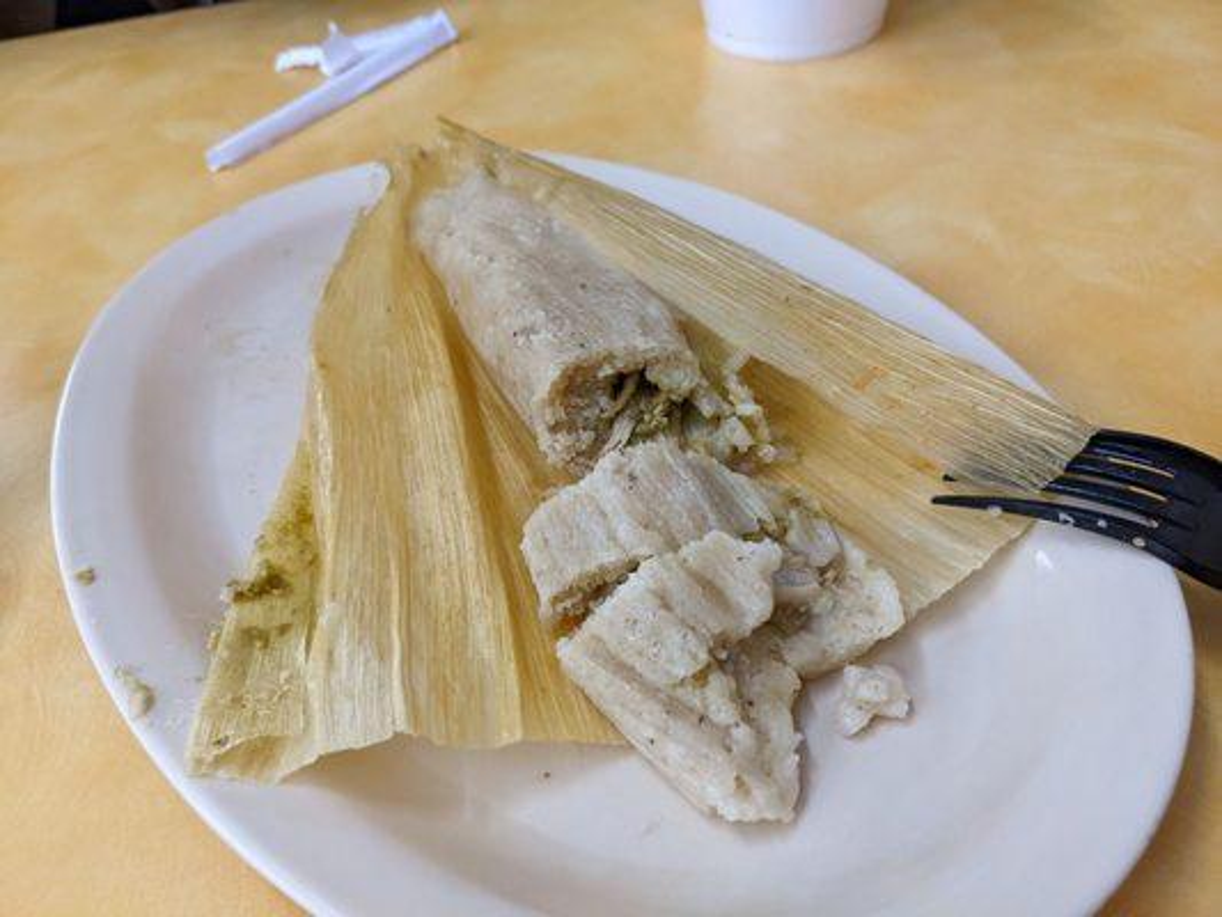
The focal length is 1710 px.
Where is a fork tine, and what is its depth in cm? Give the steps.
Pixel: (1071, 519)
Edges: (934, 498), (1184, 558)
Span in the image = √((1184 - 934)² + (558 - 498)²) = 257 px
True span ≈ 4.9 cm
Distance = focal length × true span / span in the image = 1710 × 4.9 / 257 = 32.6 cm
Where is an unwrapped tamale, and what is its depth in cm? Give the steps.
Pixel: (698, 675)
Edges: (654, 558), (753, 819)
Span in the image = √((753 - 654)² + (819 - 558)²) = 279 px
True span ≈ 5.3 cm
Distance = focal length × true span / span in the image = 1710 × 5.3 / 279 = 32.5 cm
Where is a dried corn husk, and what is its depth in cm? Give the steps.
Pixel: (824, 379)
Edges: (448, 122), (1025, 526)
Span in the image = √((1025 - 448)² + (526 - 122)²) = 704 px
True span ≈ 15.7 cm
Distance = focal length × true span / span in the image = 1710 × 15.7 / 704 = 38.1 cm
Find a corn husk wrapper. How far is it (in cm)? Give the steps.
Pixel: (478, 477)
Edges: (223, 629), (1048, 402)
Span in the image = √((1048 - 223)² + (629 - 402)²) = 856 px
True span ≈ 18.5 cm
Distance = focal length × true span / span in the image = 1710 × 18.5 / 856 = 37.0 cm
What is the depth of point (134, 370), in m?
0.402
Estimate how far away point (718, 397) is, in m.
0.386
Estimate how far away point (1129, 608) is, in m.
0.325
